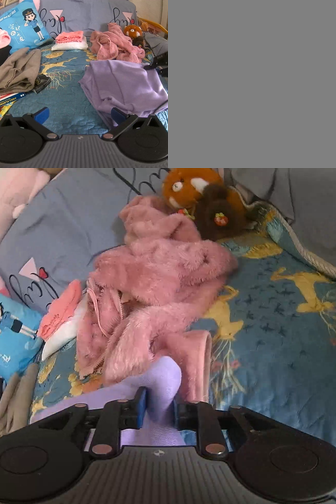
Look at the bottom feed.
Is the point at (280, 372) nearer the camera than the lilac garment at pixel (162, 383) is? No
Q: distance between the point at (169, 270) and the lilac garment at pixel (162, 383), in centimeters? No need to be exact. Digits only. 17
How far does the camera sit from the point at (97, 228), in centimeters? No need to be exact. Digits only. 50
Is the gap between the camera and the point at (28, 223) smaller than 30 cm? No
